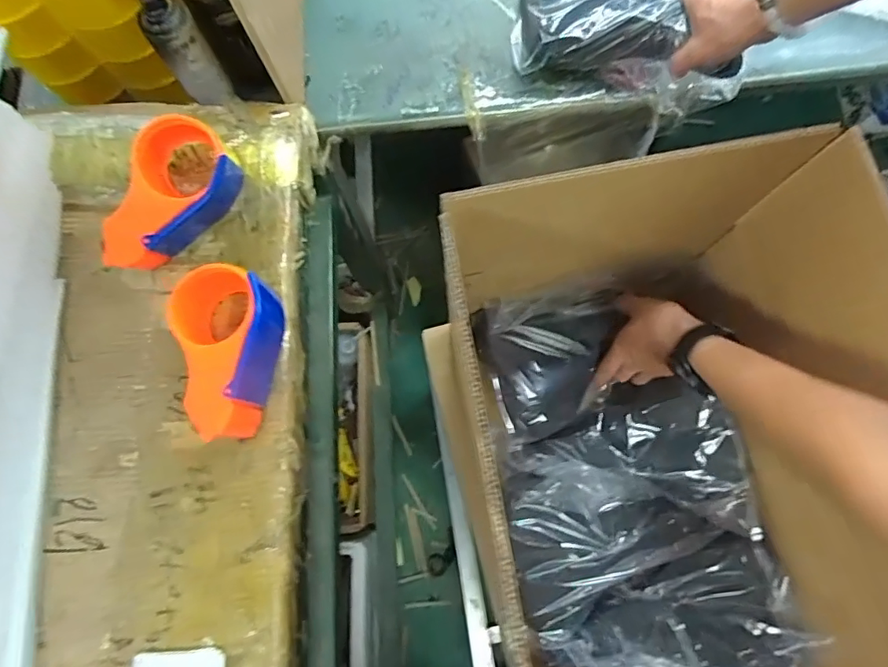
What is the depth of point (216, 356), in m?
0.45
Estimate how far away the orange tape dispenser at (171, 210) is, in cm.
51.6
